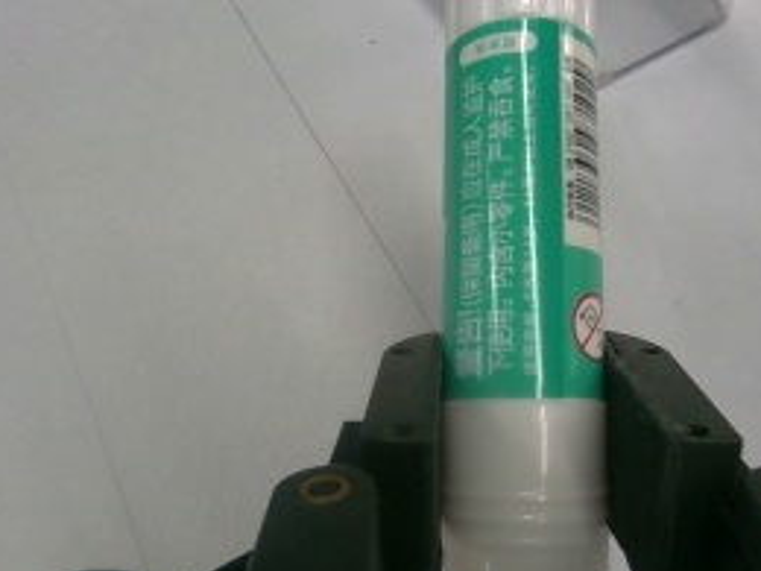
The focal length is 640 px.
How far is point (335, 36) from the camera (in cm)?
21.4
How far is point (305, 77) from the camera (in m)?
0.208
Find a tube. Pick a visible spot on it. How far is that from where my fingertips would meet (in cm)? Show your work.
Where the fingertips would meet: pixel (514, 399), depth ≈ 11.2 cm
Tube: pixel (522, 256), depth ≈ 7.9 cm
Forward = object depth − fingertip depth = 7.9 − 11.2 = -3.3 cm
Right of the fingertips ≈ -0.2 cm
Down from the fingertips ≈ -2.0 cm
Distance = √(forward² + right² + down²) = √((-3.3)² + (-0.2)² + (-2.0)²) = 3.9 cm
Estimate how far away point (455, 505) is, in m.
0.080
